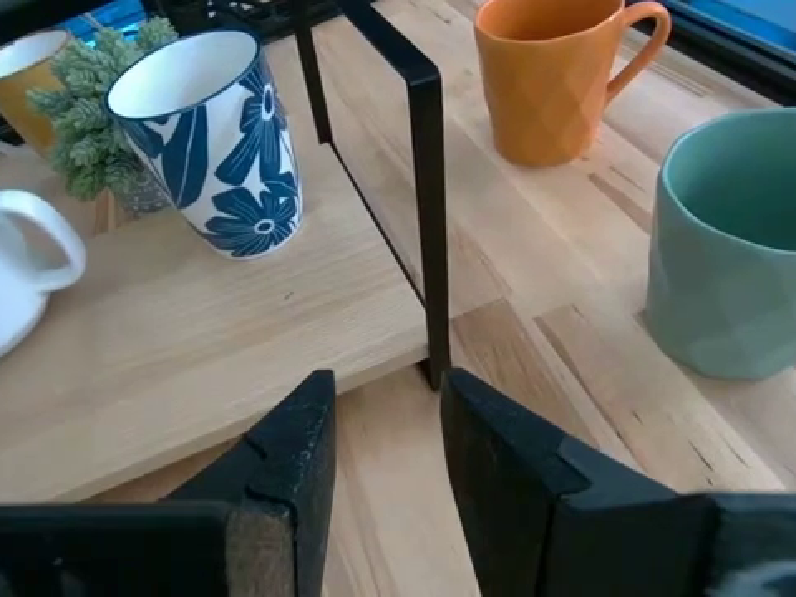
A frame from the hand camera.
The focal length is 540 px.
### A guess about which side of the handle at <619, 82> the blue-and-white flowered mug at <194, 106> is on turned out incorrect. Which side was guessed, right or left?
right

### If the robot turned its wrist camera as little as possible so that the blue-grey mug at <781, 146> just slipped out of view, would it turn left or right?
left

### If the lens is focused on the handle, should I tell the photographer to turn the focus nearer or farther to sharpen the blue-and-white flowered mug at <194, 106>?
nearer

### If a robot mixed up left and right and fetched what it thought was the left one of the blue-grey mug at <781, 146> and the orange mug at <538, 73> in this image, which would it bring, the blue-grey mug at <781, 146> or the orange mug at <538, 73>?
the blue-grey mug

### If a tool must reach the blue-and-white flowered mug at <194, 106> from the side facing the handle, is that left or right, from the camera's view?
right

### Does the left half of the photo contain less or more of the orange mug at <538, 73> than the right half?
less

